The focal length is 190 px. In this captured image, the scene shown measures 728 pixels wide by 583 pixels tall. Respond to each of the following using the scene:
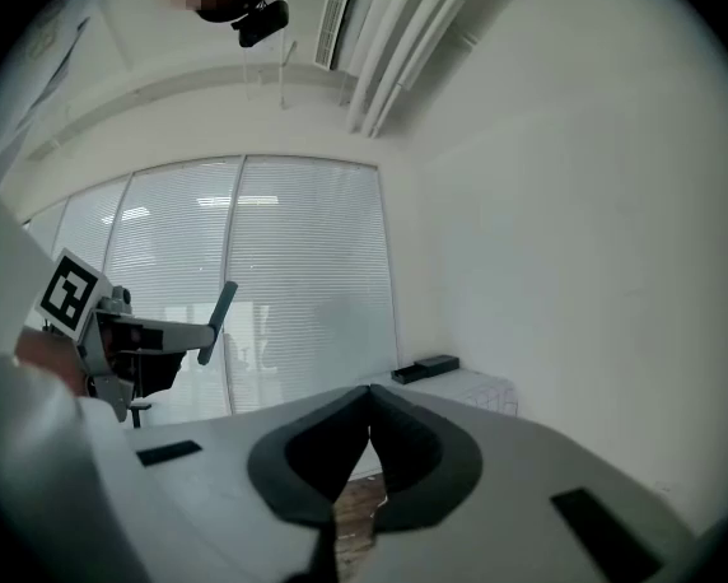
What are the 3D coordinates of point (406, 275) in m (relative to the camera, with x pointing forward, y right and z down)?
(1.298, 0.293, -0.110)

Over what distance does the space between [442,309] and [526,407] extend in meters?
0.73

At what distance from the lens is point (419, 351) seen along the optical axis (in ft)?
4.03

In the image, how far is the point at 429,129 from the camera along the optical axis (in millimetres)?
1174

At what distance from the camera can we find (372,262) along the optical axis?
1272 millimetres

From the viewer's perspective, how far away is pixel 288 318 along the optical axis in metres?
1.07

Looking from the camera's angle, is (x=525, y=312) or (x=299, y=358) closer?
(x=525, y=312)

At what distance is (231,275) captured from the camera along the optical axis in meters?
1.01

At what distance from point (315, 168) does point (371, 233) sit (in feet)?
2.14

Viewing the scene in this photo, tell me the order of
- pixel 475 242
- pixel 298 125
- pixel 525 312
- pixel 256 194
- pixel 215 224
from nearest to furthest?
pixel 525 312 < pixel 475 242 < pixel 215 224 < pixel 256 194 < pixel 298 125

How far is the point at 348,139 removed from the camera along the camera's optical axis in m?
1.38

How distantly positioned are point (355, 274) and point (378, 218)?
1.522 ft

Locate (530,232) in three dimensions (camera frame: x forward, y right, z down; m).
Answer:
(0.628, 0.688, -0.250)

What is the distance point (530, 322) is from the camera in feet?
2.10

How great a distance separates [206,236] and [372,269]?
1.09 metres

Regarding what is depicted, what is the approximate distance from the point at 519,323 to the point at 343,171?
1.50 metres

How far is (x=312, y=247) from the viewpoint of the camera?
1.18 metres

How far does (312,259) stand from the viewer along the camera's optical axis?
116.5 centimetres

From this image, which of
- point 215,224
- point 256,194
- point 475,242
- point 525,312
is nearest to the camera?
point 525,312

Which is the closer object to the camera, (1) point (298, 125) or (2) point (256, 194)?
(2) point (256, 194)

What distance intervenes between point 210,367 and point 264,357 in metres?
0.33

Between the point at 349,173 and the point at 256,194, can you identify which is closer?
the point at 256,194

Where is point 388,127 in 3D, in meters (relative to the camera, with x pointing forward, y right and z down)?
(1.537, 0.229, -1.596)
